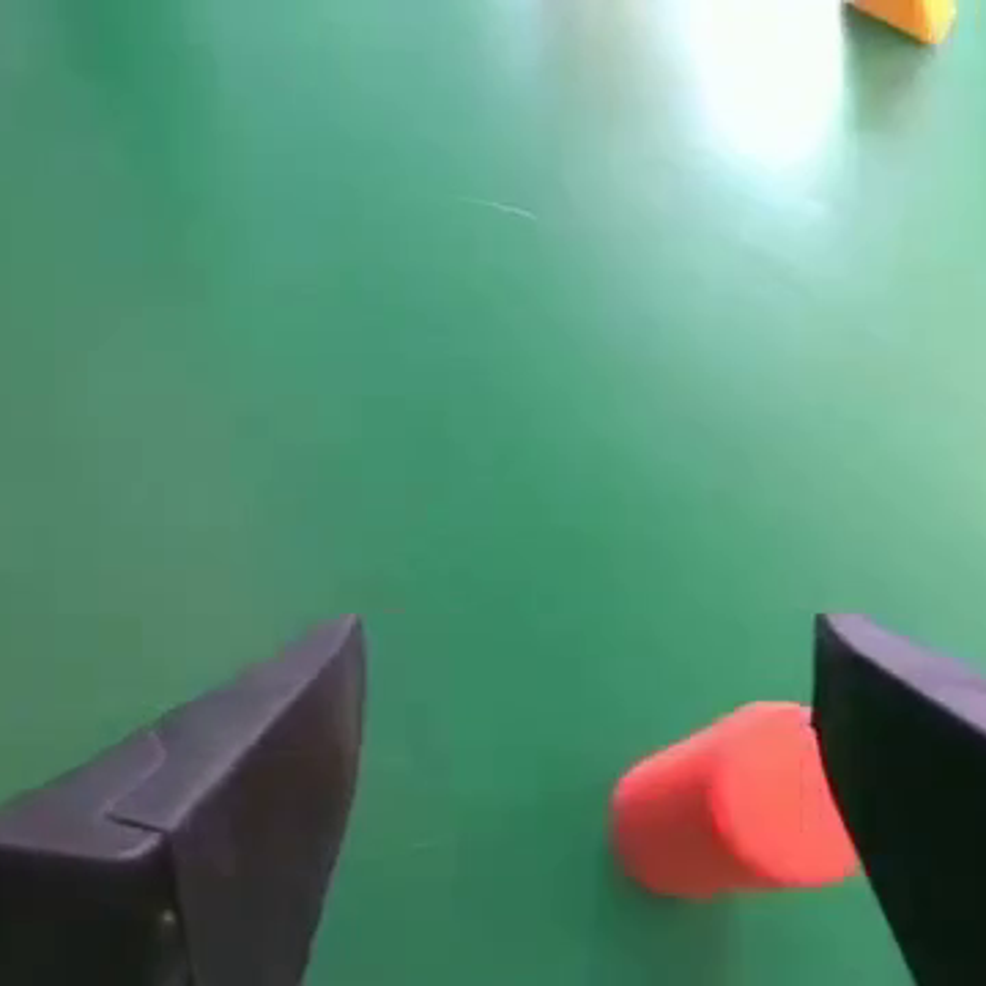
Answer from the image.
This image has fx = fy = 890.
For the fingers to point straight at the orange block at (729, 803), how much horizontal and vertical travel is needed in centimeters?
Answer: Right by 2.6 centimetres, down by 4.6 centimetres
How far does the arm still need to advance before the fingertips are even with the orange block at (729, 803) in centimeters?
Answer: 2.6 centimetres
